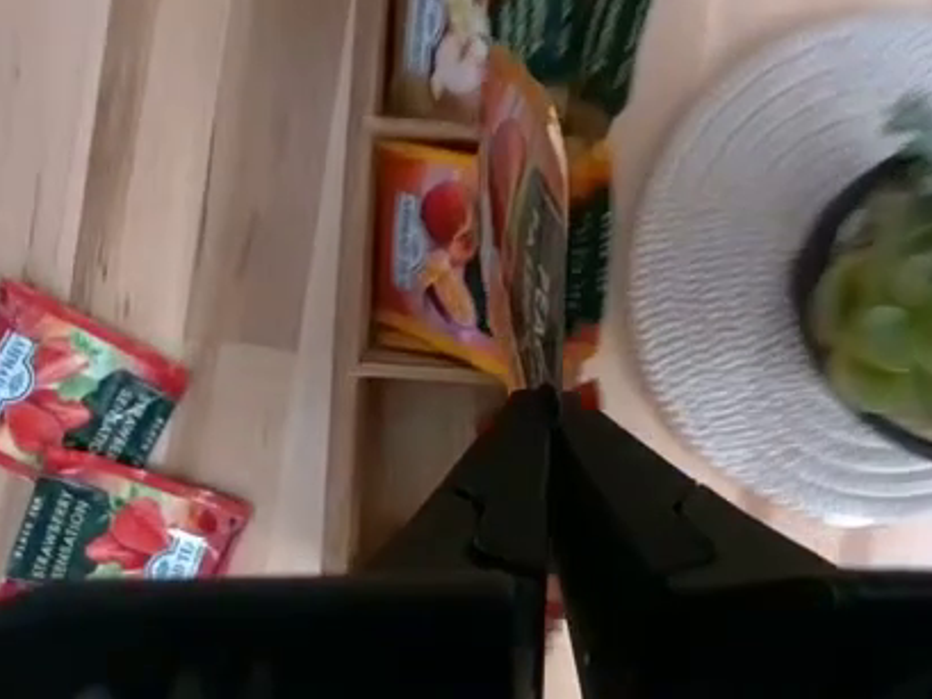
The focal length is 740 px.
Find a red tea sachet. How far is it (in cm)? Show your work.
Location: (58, 385)
Endpoints: (21, 472), (97, 324)
Span in pixels = √((97 - 21)² + (472 - 324)²) = 166 px
Physical span ≈ 6.3 cm
Depth = focal length × physical span / span in pixels = 740 × 6.3 / 166 = 28.1 cm
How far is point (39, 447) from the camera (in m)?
0.272
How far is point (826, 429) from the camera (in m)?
0.281
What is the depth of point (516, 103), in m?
0.127
